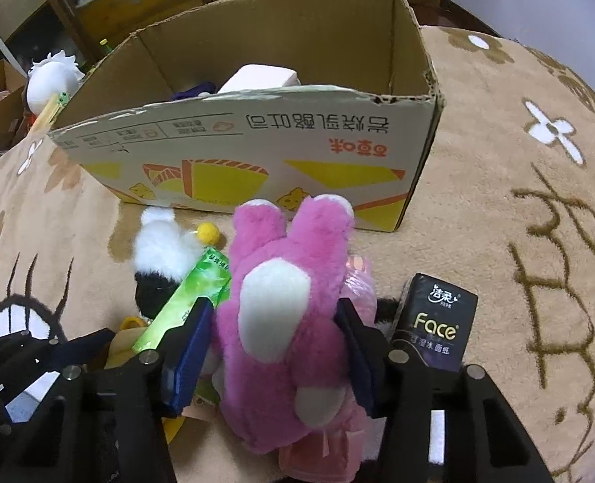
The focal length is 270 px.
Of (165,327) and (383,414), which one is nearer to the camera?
(383,414)

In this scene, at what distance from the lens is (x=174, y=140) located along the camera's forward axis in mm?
119

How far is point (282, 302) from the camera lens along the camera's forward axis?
107 millimetres

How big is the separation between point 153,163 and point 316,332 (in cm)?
13.1

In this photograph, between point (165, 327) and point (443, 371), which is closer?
point (443, 371)

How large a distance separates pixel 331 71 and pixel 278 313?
20.8cm

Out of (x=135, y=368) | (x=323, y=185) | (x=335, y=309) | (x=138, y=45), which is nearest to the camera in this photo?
(x=135, y=368)

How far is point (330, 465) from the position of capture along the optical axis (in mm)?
98

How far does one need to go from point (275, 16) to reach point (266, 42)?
0.03 m

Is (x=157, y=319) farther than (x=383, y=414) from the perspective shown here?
Yes

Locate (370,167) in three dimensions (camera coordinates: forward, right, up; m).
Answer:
(0.117, 0.033, 0.033)

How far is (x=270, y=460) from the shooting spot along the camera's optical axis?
0.13 m

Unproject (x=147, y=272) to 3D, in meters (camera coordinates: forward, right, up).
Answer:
(0.149, -0.091, -0.020)

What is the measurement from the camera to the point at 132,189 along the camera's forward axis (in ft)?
0.61

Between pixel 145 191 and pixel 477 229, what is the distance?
248 mm

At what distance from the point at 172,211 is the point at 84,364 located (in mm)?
142

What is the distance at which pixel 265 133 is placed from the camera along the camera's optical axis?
10.7cm

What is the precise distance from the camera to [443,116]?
0.21 meters

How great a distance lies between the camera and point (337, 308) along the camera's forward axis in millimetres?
111

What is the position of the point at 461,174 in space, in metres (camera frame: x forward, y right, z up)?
(0.184, 0.131, 0.051)

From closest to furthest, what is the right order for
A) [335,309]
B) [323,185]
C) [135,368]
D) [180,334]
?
1. [135,368]
2. [180,334]
3. [335,309]
4. [323,185]

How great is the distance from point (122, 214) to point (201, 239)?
119 millimetres

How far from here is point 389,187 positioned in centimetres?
13.0
